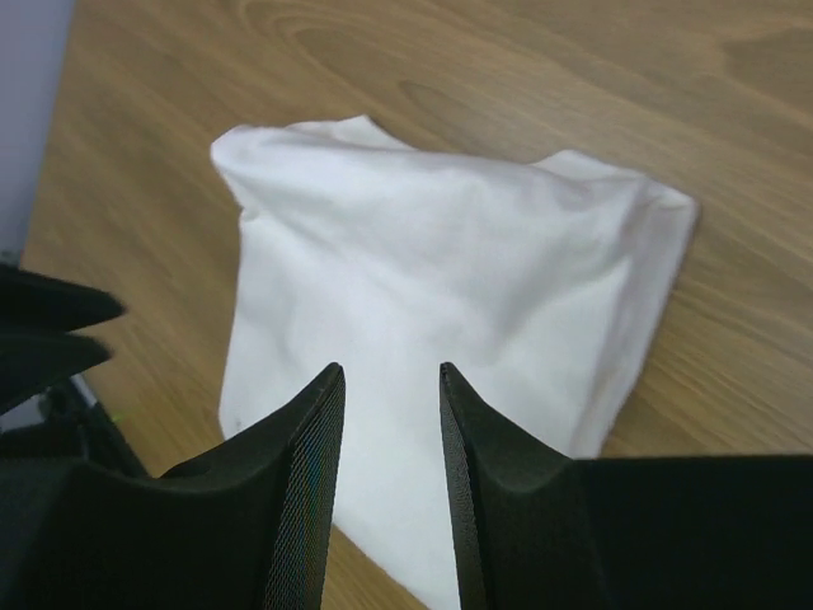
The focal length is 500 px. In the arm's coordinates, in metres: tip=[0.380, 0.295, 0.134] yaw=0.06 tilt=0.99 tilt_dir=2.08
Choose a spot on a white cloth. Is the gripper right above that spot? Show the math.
White cloth: pixel (396, 259)
Going straight down, the gripper lands at: (503, 349)
Error right in the picture ≈ -0.056 m
Error up in the picture ≈ 0.042 m
Picture right, in the arm's axes = (cos(yaw), sin(yaw)) = (cos(0.06), sin(0.06)) = (0.998, 0.060)
Picture up, in the arm's axes = (-sin(yaw), cos(yaw)) = (-0.060, 0.998)
Move = error right * picture right + error up * picture up = -0.056 * (0.998, 0.060) + 0.042 * (-0.060, 0.998) = (-0.058, 0.039) m
New position = tip + move = (0.380, 0.295) + (-0.058, 0.039) = (0.322, 0.334) m
Length of the move = sqrt((-0.058)^2 + 0.039^2) = 0.070 m
Lined up (within 0.02 m)? 0.070 >= 0.02, so no
